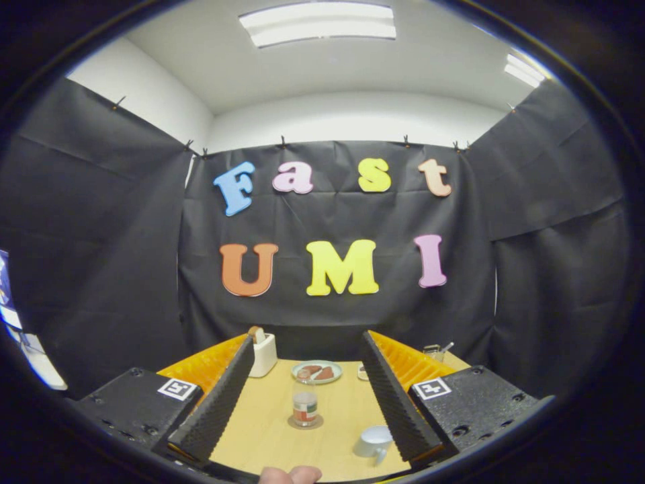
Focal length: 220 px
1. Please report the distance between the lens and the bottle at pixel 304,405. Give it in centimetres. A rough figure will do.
roughly 35 cm
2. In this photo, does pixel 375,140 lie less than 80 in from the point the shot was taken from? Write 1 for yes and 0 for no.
1
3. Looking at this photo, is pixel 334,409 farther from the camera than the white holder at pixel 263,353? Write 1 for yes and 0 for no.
0
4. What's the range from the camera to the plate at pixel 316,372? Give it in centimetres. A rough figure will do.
roughly 70 cm
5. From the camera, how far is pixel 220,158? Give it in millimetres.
roughly 1352 mm
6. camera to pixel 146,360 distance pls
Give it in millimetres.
roughly 660 mm
